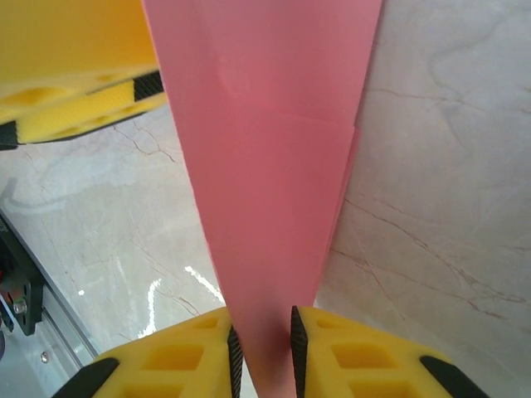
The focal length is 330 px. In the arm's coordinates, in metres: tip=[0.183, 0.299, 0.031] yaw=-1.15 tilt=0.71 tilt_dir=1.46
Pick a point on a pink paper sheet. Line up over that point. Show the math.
Pink paper sheet: at (264, 76)
Spot straight below the gripper: (266, 322)
Offset right in the image ≈ 0.004 m
Offset up in the image ≈ 0.066 m
Image right, in the arm's axes = (cos(yaw), sin(yaw)) = (cos(-1.15), sin(-1.15)) = (0.408, -0.913)
Image up, in the arm's axes = (-sin(yaw), cos(yaw)) = (0.913, 0.408)
Move = offset right · image right + offset up · image up = 0.004 · (0.408, -0.913) + 0.066 · (0.913, 0.408) = (0.062, 0.023) m
New position = tip + move = (0.183, 0.299) + (0.062, 0.023) = (0.245, 0.322) m
Length of the move = √(0.062² + 0.023²) = 0.066 m
Lined up before the move (within 0.02 m)? 0.066 ≥ 0.02, so no
